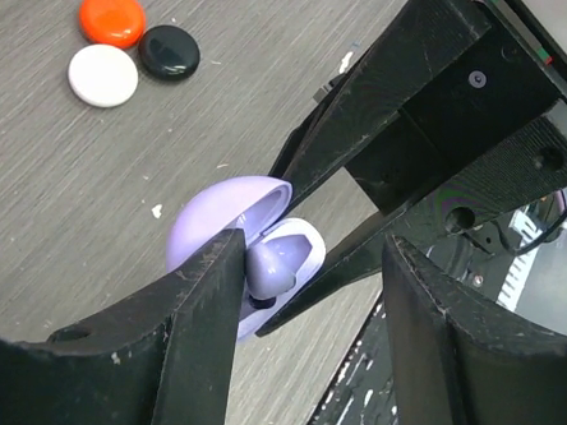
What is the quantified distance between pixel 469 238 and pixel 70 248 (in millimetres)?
350

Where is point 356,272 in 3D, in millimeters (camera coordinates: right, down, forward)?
(24, 20, 165)

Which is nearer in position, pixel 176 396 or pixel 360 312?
pixel 176 396

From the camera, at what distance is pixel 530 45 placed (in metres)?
0.137

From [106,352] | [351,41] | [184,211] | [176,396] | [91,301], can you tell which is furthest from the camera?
[351,41]

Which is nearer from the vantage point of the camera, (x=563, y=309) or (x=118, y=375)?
(x=118, y=375)

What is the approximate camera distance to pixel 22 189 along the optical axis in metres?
0.362

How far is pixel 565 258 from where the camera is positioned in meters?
0.525

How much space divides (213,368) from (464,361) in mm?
59

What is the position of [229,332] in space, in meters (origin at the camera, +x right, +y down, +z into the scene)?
(-0.013, 0.029, 0.125)

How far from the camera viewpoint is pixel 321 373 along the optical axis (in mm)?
405

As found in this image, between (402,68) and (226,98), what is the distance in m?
0.304

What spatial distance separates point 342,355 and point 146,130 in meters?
0.241

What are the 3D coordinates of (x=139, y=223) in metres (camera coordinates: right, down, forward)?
(-0.107, 0.008, 0.384)

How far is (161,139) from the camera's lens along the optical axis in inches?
15.92

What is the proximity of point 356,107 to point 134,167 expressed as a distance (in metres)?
0.273

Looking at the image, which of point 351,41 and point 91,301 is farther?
point 351,41

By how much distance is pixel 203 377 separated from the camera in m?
0.100

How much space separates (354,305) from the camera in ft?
1.405

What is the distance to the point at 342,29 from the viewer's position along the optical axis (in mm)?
494

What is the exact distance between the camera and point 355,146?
159 mm

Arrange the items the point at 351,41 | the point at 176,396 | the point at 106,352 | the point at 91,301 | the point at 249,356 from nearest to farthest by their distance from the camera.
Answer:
the point at 106,352
the point at 176,396
the point at 91,301
the point at 249,356
the point at 351,41
